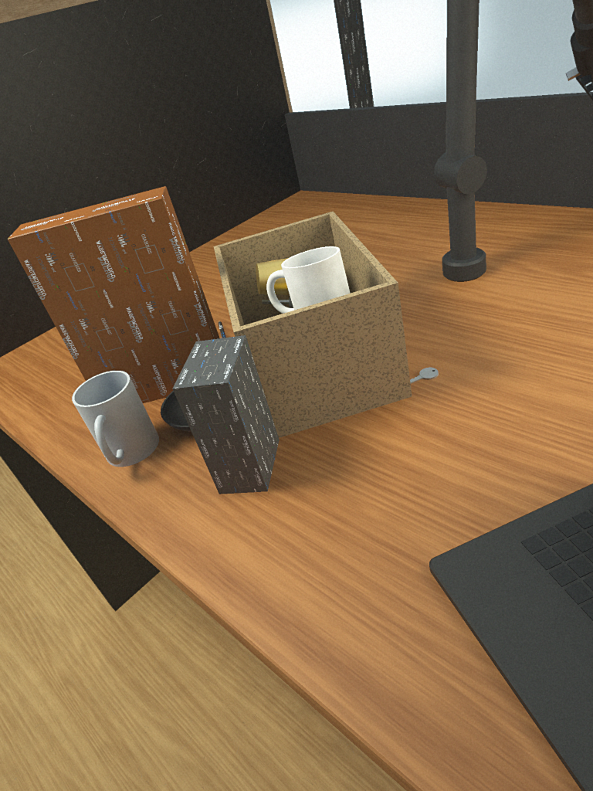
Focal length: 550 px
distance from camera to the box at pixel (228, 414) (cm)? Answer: 59.3 cm.
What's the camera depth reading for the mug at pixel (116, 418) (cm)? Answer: 71.7 cm.
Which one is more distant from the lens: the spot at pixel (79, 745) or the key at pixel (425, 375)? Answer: The spot at pixel (79, 745).
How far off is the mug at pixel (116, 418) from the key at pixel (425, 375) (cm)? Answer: 42.0 cm.
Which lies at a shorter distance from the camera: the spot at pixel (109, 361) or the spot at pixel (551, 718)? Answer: The spot at pixel (551, 718).
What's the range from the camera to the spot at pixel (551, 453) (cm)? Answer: 61.1 cm.
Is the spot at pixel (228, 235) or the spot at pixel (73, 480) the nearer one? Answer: The spot at pixel (73, 480).
